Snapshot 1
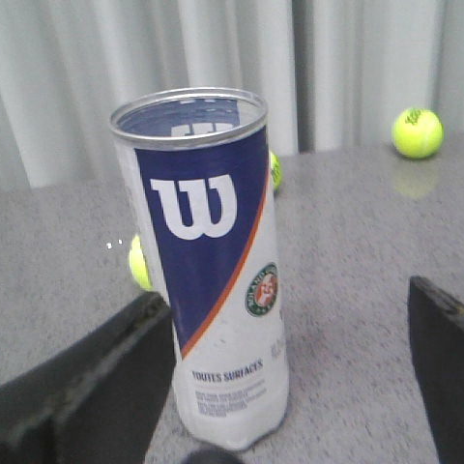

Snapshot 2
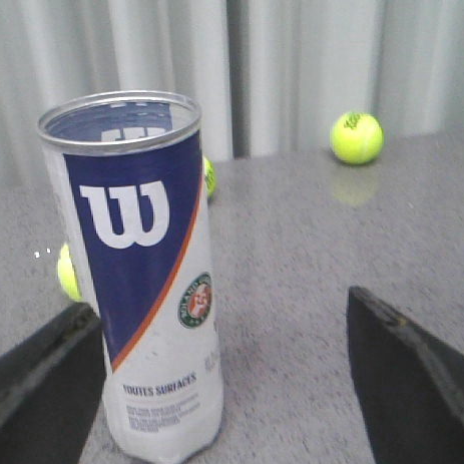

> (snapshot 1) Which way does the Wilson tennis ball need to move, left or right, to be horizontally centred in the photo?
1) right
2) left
2
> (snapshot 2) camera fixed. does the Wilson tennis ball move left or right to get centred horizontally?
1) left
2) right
1
